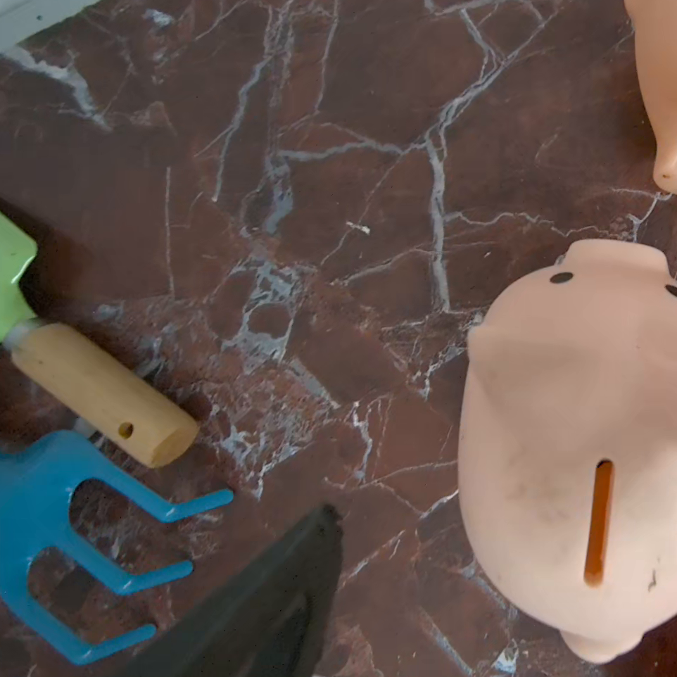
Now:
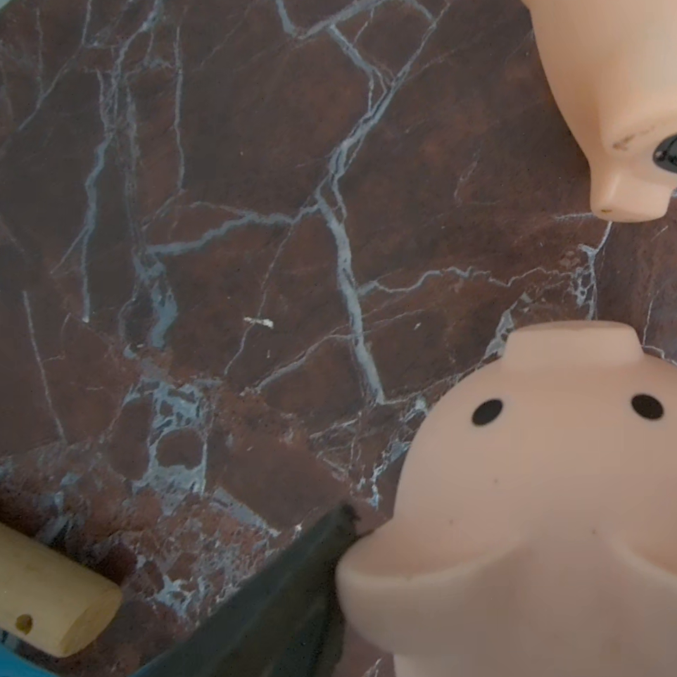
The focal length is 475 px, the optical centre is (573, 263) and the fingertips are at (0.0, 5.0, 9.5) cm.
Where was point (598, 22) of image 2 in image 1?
out of view
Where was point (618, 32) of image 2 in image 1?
out of view
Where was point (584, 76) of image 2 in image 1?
out of view
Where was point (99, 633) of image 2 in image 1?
[175, 458]
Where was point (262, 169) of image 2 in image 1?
[386, 108]
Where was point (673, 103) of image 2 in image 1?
out of view
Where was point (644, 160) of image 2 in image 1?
out of view
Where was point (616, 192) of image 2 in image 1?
out of view
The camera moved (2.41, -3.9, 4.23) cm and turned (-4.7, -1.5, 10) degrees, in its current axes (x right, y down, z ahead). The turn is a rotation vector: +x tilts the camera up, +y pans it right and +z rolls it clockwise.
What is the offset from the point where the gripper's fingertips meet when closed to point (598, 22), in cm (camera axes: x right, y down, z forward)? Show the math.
Match in image 1: out of view, so can't triangulate
Estimated depth ≈ 9.4 cm
Right of the camera ≈ 0.5 cm
Down from the camera ≈ -4.5 cm
From the fingertips = (right, down, depth) − fingertips = (0.5, -4.5, 9.4) − (0.0, 5.0, 9.5) = (0.5, -9.5, -0.1) cm
Between the fingers? no
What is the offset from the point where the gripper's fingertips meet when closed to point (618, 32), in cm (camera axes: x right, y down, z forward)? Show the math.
Match in image 1: out of view, so can't triangulate
Estimated depth ≈ 9.2 cm
Right of the camera ≈ 0.9 cm
Down from the camera ≈ -4.2 cm
From the fingertips = (right, down, depth) − fingertips = (0.9, -4.2, 9.2) − (0.0, 5.0, 9.5) = (0.9, -9.2, -0.3) cm
Between the fingers? no
